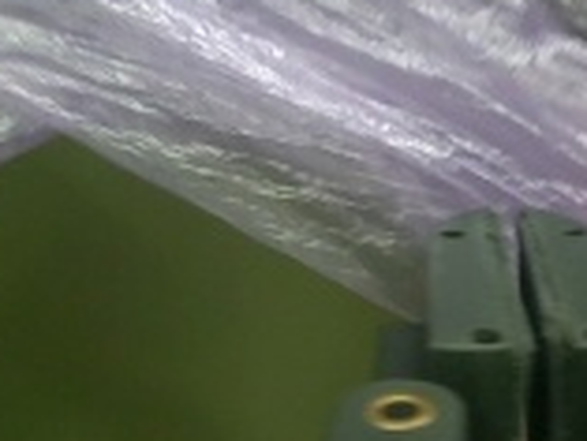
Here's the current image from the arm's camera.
**Please tell me the depth of pixel x=330, y=177 as seen from the camera.
A. 5 cm
B. 3 cm
C. 8 cm
D. 12 cm**
D.

**How far from the camera would you say pixel x=248, y=151 is?
A. 7 cm
B. 12 cm
C. 46 cm
D. 24 cm**
B.

**What is the range offset of pixel x=188, y=424 behind pixel x=532, y=184?
A. 11 cm
B. 18 cm**
B.

**quick q: pixel x=162, y=132 under 30 cm from the cam?
A. Yes
B. No**
A.

**What's the distance between pixel x=128, y=31 and pixel x=188, y=424?
A. 21 cm
B. 36 cm**
A.

**Quick check: how far is pixel x=330, y=177 from pixel x=502, y=125? No need to be exact.**
3 cm

